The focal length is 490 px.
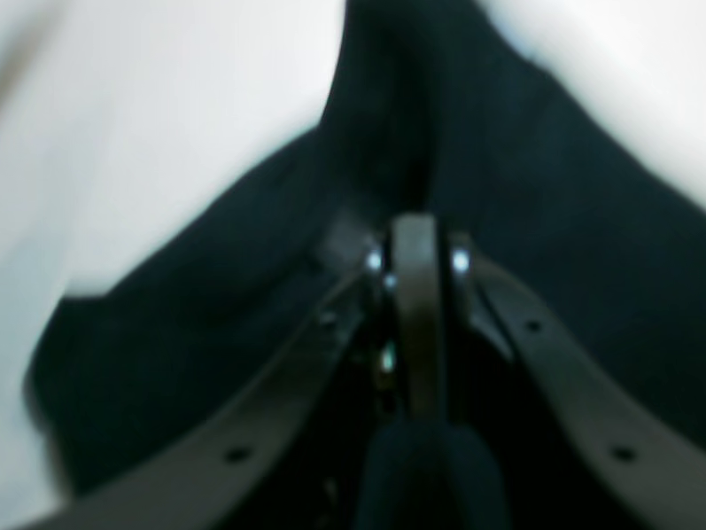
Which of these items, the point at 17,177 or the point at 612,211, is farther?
the point at 17,177

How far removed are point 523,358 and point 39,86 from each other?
28.2cm

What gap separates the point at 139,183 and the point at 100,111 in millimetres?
46

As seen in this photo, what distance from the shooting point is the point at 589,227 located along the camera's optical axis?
188 mm

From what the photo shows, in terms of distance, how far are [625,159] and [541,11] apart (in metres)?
0.096

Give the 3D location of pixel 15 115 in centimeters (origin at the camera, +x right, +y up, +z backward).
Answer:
(-15.8, 7.1, -26.4)

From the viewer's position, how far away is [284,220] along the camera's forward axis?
208 mm

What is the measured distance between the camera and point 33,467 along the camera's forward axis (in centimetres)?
19.9

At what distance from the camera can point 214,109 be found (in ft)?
0.818

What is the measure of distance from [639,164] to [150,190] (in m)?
0.222

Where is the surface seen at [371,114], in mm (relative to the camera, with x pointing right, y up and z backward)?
(9, 66, -219)

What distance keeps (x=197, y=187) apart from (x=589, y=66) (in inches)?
7.78

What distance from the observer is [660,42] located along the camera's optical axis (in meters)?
0.229

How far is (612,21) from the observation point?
0.236 metres

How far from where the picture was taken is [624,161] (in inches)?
7.94

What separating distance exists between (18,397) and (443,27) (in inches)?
9.34

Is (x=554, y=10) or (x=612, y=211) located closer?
(x=612, y=211)

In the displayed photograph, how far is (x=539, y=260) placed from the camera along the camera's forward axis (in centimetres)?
18.8

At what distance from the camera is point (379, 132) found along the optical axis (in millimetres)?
215

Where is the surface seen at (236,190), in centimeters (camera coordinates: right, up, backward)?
(-4.9, 3.2, -22.6)
